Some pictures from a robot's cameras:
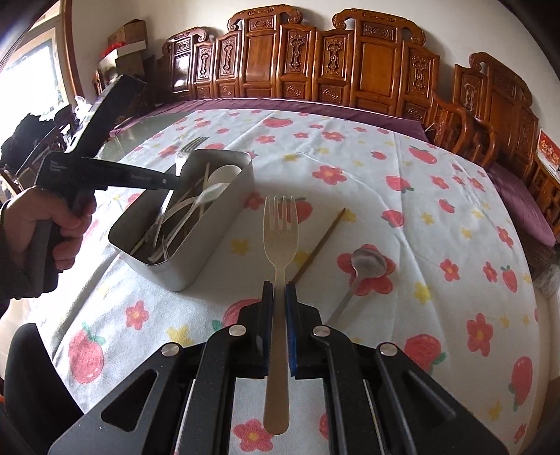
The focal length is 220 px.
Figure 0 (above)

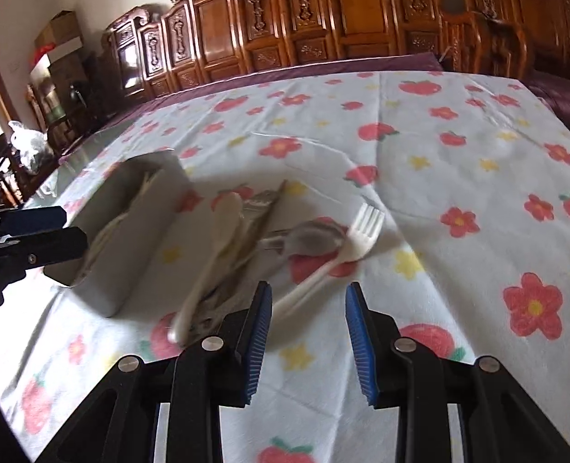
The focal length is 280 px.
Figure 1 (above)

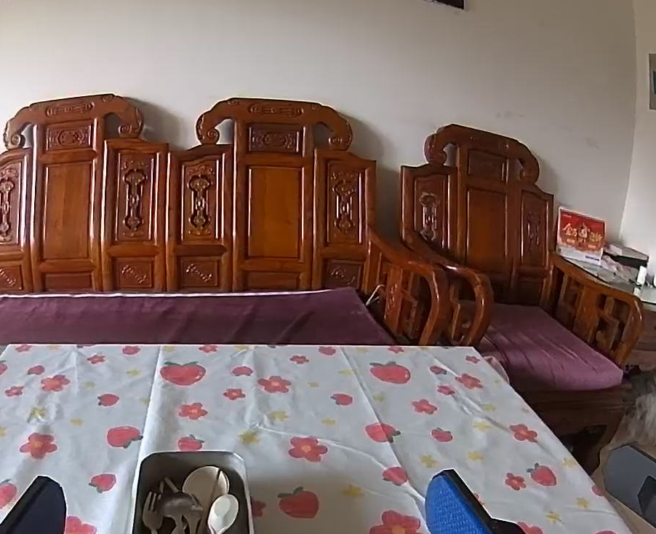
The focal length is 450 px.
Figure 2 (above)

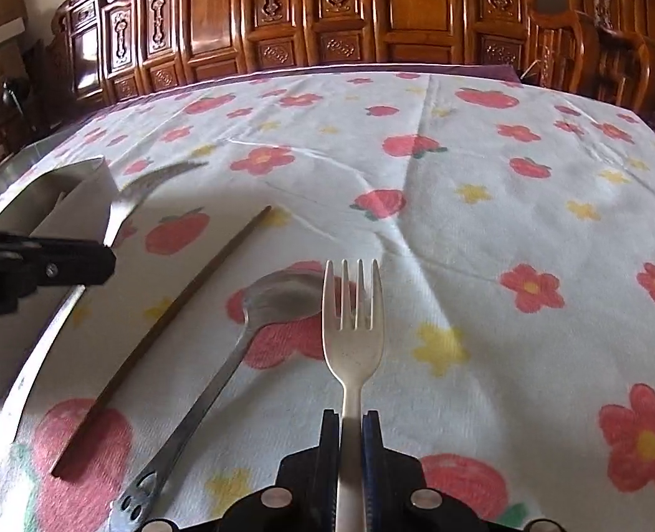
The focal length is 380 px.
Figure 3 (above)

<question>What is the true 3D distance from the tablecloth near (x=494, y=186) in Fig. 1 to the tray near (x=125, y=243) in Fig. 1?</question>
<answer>Somewhere around 36.8cm.</answer>
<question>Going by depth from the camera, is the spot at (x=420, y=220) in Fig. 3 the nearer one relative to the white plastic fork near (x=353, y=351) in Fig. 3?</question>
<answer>no</answer>
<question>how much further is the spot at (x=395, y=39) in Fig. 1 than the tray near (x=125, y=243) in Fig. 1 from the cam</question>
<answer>Approximately 65.5cm.</answer>
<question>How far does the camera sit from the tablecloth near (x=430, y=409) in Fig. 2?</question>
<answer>It's 72.3cm away.</answer>
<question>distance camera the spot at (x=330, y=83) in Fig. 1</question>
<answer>50.3cm or so.</answer>
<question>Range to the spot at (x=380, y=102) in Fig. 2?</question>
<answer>Looks like 157.0cm.</answer>
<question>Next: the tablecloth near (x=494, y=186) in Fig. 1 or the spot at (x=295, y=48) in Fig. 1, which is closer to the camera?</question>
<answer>Going with the tablecloth near (x=494, y=186) in Fig. 1.</answer>
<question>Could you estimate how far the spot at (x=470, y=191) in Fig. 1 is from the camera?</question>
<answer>The camera is 22.8cm from the spot at (x=470, y=191) in Fig. 1.</answer>
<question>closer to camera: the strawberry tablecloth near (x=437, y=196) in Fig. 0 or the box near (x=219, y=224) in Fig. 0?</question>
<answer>It looks like the box is nearer.</answer>
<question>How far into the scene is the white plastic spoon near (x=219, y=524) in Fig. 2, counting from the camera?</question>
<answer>39.6cm, roughly.</answer>
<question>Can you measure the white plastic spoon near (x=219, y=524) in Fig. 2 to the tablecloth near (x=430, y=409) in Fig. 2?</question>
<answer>Estimated: 43.5cm.</answer>
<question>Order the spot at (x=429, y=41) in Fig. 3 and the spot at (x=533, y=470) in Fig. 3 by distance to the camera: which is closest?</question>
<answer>The spot at (x=533, y=470) in Fig. 3 is closest.</answer>
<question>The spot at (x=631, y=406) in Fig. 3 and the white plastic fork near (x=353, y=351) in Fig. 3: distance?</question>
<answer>approx 12.8cm</answer>
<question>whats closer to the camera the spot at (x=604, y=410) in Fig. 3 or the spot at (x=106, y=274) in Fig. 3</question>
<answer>The spot at (x=604, y=410) in Fig. 3 sits closer.</answer>
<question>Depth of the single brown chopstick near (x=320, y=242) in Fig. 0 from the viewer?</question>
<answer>That's 25.4cm.</answer>
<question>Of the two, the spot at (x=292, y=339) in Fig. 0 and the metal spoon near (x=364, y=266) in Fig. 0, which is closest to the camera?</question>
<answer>The spot at (x=292, y=339) in Fig. 0.</answer>
